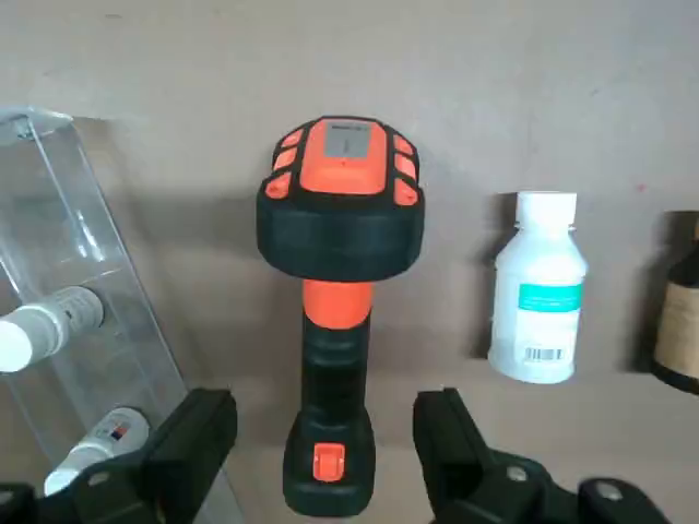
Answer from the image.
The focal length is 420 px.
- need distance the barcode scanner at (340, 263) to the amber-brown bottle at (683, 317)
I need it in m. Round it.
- Approximately 0.20 meters
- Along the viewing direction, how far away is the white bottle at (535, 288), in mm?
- Approximately 213 millimeters
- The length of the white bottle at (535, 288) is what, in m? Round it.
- Approximately 0.10 meters
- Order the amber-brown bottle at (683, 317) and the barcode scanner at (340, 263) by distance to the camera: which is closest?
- The barcode scanner
